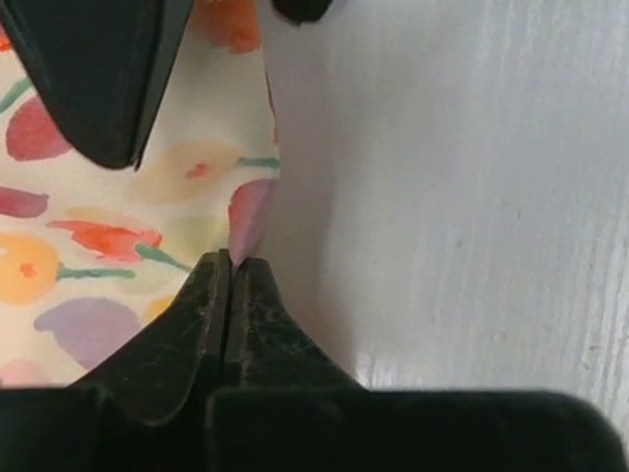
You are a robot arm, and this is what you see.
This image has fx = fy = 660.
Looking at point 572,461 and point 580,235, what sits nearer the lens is point 572,461.
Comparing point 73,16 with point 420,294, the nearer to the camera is point 73,16.
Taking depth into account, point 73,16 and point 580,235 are thirteen centimetres apart.
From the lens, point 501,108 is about seventeen centimetres away.
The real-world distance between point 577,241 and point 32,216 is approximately fifteen centimetres.
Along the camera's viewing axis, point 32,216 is eighteen centimetres out.
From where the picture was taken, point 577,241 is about seventeen centimetres away.
